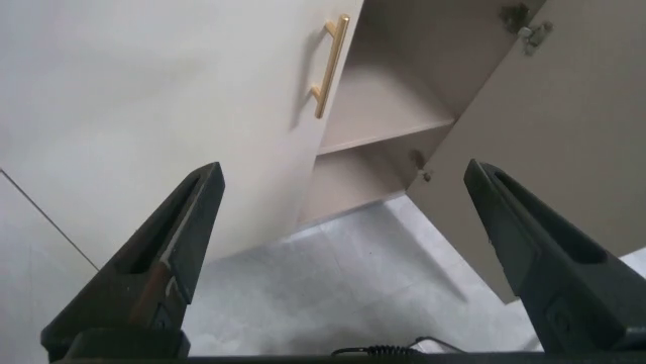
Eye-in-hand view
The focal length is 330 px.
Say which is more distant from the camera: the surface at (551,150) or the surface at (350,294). the surface at (350,294)
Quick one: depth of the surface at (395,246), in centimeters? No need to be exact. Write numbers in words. one hundred centimetres
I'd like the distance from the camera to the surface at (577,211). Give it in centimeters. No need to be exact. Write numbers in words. sixty centimetres
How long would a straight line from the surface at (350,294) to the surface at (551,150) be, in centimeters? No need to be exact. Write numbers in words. fifty-eight centimetres
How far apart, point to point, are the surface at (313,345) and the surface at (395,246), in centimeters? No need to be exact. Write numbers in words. thirty-eight centimetres
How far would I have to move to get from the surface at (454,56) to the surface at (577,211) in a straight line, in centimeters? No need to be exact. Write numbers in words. forty centimetres
